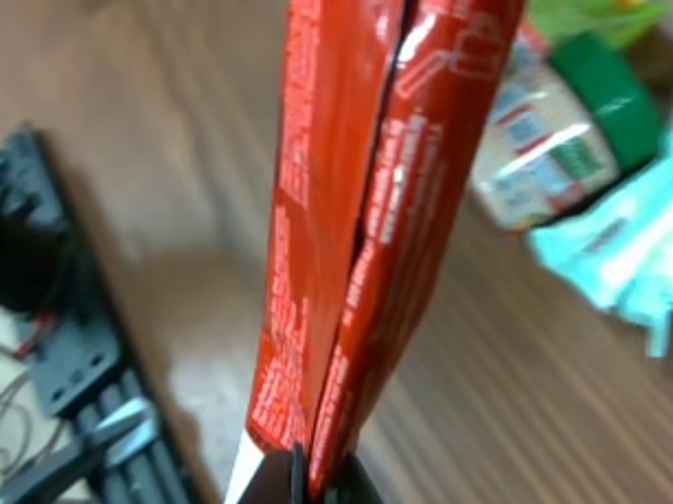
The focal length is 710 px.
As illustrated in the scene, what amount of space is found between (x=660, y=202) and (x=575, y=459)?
120mm

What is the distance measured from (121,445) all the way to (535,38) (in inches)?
12.88

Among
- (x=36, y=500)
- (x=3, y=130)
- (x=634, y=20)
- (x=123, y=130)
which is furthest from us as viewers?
(x=3, y=130)

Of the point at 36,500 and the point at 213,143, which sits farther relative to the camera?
the point at 213,143

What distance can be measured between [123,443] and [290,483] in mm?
370

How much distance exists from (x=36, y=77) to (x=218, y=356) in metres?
0.336

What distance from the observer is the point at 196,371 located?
0.433m

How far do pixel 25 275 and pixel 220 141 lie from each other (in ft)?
0.502

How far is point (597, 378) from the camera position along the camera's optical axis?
33.2 centimetres

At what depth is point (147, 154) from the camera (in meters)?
0.511

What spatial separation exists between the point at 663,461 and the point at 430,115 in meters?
0.298

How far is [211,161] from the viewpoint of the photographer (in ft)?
1.577

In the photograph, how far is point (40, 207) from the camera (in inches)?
19.99

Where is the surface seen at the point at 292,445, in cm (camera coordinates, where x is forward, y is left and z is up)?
(9.0, 0.6, -2.4)

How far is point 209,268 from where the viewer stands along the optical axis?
453 mm

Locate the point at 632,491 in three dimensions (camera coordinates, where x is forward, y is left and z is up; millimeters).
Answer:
(312, -127, -103)

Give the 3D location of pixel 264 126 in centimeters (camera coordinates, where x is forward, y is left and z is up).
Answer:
(47.0, 4.8, 8.4)

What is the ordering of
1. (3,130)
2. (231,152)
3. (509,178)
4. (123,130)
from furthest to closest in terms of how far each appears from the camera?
(3,130) → (123,130) → (231,152) → (509,178)

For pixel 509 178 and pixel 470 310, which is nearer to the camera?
pixel 509 178

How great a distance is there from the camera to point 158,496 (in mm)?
403

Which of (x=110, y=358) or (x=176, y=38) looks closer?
(x=110, y=358)

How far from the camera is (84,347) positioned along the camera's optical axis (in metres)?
0.445

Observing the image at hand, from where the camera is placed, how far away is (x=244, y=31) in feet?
1.661
